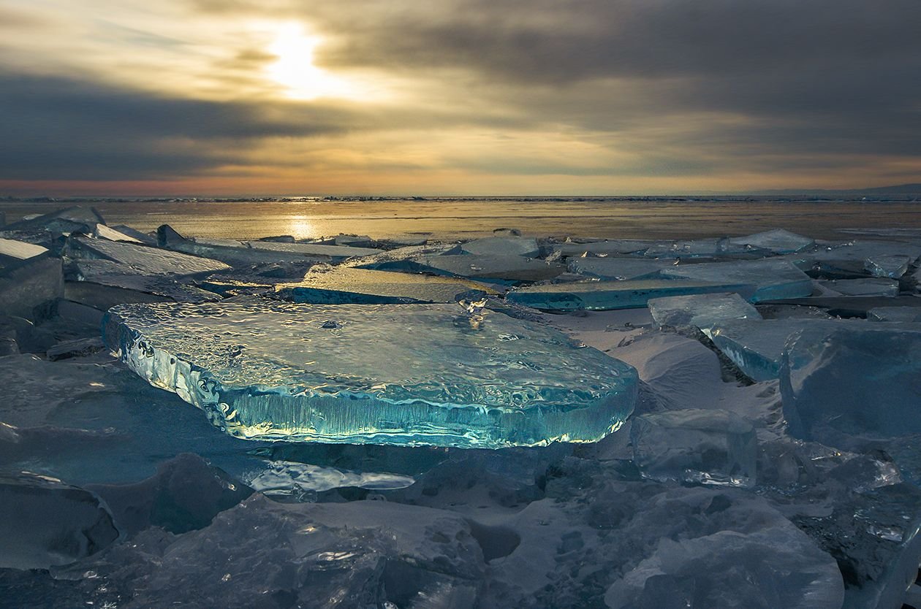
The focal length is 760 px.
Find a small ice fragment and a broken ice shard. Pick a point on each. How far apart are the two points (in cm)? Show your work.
Small ice fragment: pixel (695, 447), depth ≈ 154.0 cm
Broken ice shard: pixel (376, 372), depth ≈ 168.2 cm
Difference in the image plane ≈ 67.6 cm
Depth difference = 168.2 - 154.0 = 14.2 cm
Straight-line distance = sqrt(difference in the image plane^2 + depth difference^2) = sqrt(67.6^2 + 14.2^2) = 69.1 cm
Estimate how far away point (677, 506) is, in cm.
142.6
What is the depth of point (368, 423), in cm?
155.7
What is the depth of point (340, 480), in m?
1.553
